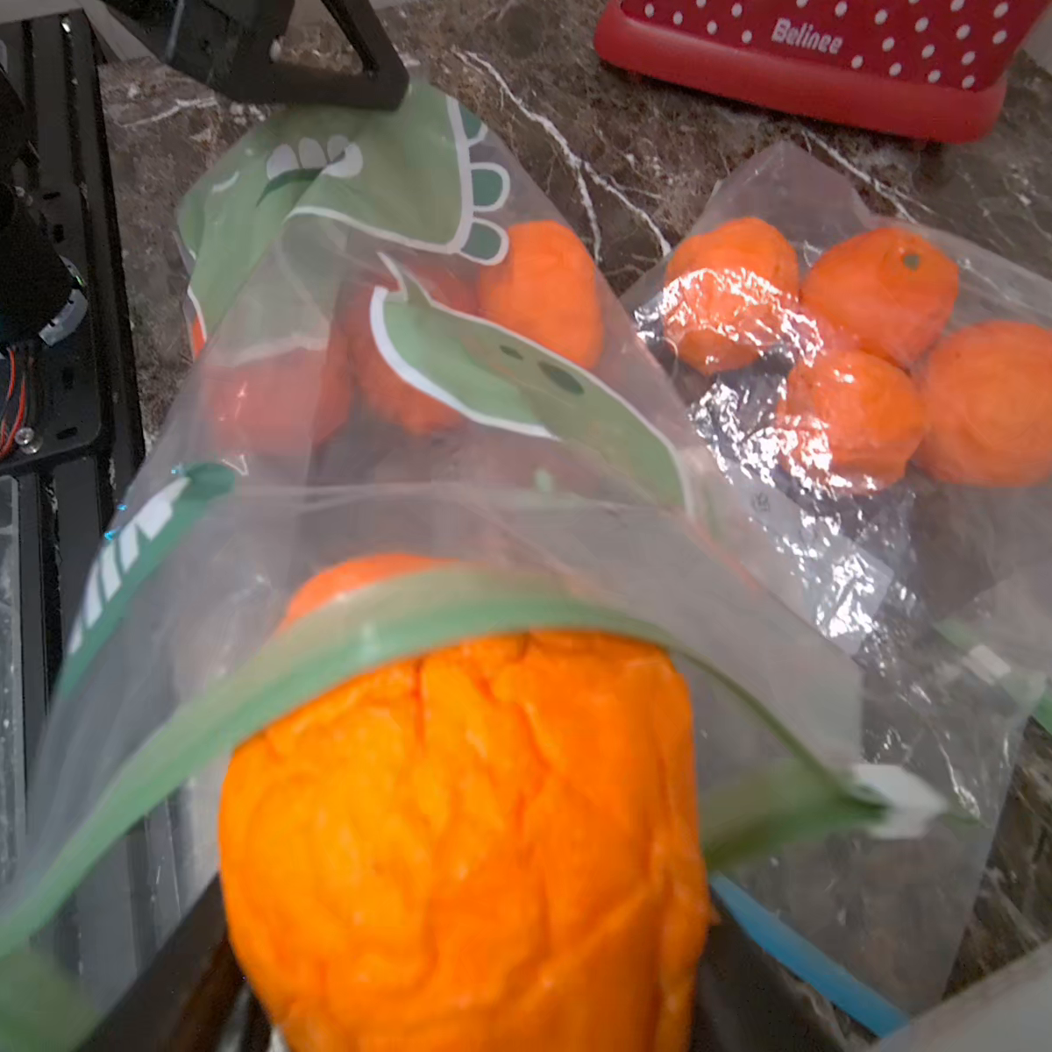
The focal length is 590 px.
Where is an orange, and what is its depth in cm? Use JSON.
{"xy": [883, 282], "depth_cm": 28.3}
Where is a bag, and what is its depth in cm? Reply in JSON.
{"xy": [906, 388], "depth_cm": 26.4}
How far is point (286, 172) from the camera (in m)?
0.25
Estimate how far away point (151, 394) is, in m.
0.34
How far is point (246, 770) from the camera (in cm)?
7.3
